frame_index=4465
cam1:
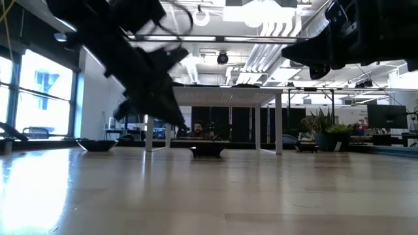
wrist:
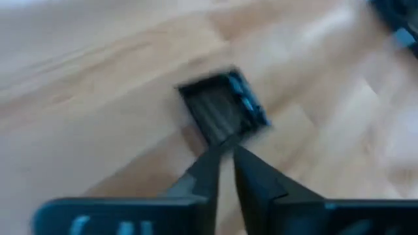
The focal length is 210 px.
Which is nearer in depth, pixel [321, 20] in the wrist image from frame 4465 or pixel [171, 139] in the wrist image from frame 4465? pixel [171, 139] in the wrist image from frame 4465
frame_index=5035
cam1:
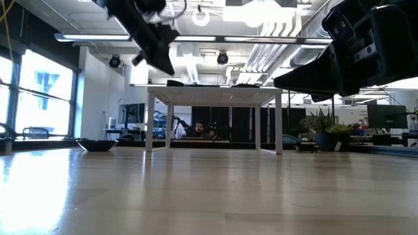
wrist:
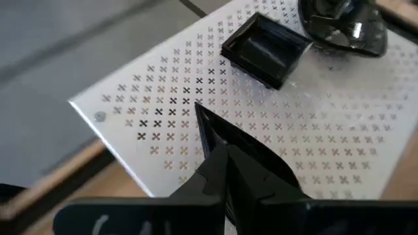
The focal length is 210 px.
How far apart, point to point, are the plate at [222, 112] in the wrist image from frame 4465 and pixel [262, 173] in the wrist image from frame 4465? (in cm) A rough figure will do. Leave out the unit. 10
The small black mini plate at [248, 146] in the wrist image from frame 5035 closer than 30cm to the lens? Yes
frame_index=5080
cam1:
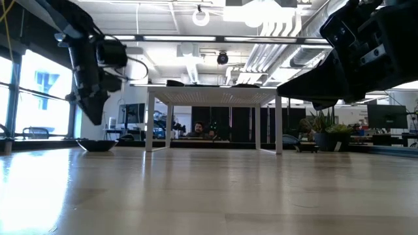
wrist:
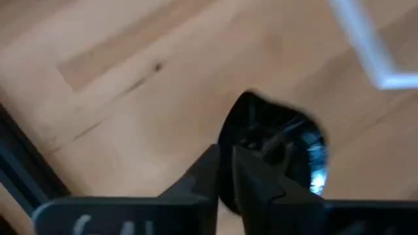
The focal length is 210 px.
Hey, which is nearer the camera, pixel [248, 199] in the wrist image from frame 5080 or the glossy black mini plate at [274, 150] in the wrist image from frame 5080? pixel [248, 199] in the wrist image from frame 5080
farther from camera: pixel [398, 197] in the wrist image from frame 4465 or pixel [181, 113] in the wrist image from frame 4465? pixel [398, 197] in the wrist image from frame 4465
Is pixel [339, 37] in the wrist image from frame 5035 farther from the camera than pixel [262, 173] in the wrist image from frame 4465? Yes
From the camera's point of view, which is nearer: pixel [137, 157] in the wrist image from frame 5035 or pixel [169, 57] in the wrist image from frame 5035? pixel [137, 157] in the wrist image from frame 5035
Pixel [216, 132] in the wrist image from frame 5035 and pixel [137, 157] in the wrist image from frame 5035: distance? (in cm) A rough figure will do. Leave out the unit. 6
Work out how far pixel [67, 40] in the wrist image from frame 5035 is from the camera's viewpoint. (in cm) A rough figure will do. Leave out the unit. 153
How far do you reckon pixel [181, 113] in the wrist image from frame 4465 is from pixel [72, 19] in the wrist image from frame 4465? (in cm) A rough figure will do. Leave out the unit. 11
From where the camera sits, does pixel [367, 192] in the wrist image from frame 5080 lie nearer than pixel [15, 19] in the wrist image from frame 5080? No
